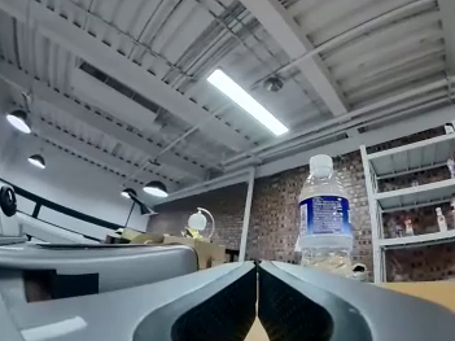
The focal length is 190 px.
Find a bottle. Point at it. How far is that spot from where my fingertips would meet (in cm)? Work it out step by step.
Where the fingertips would meet: at (243, 258), depth ~ 10.7 cm
Bottle: at (324, 241), depth ~ 19.4 cm
Forward = object depth - fingertip depth = 19.4 - 10.7 = 8.7 cm
Right of the fingertips ~ 8.1 cm
Down from the fingertips ~ 2.7 cm
Straight-line distance = sqrt(forward**2 + right**2 + down**2) = sqrt(8.7**2 + 8.1**2 + 2.7**2) = 12.2 cm
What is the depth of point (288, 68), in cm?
192.1
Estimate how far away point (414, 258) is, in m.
1.667
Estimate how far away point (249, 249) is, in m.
3.256
